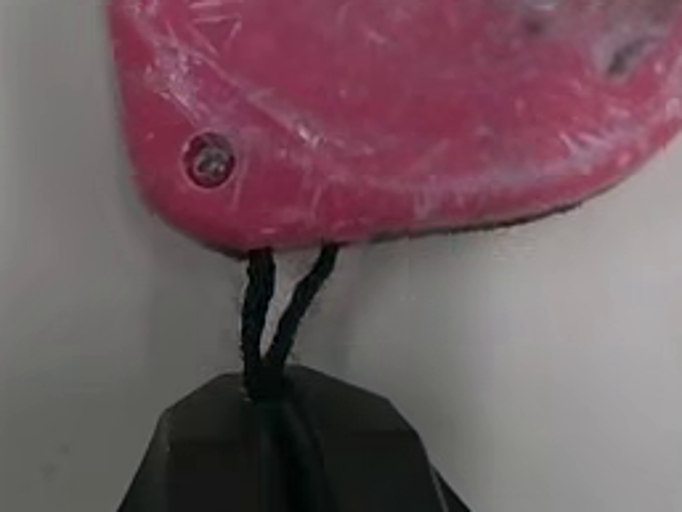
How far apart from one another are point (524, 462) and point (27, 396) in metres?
0.05

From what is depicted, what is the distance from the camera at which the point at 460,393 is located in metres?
0.10

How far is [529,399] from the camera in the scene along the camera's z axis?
10.3 centimetres

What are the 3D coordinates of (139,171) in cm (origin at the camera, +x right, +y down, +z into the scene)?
(-1.8, -0.8, 9.1)

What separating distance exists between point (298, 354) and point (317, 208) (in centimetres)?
1.8

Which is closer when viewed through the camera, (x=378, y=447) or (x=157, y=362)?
(x=378, y=447)

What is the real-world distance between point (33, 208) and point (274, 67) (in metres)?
0.03

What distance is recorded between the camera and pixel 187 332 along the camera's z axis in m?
0.10

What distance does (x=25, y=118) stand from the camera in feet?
0.33

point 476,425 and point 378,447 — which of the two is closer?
point 378,447

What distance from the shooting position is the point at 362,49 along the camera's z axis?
0.09m

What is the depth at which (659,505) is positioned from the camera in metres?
0.10

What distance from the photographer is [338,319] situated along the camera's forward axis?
0.10 meters

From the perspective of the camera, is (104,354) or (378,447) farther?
(104,354)

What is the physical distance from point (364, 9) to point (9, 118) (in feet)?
0.12

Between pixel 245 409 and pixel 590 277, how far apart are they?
1.50 inches

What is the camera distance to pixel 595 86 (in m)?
0.09

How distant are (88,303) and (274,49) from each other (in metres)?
0.03

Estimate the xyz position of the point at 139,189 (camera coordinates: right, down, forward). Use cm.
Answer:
(-1.9, -0.6, 9.9)

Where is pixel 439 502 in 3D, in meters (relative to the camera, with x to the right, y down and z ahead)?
(0.007, 0.017, 0.073)

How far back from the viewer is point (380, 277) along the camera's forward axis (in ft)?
0.34
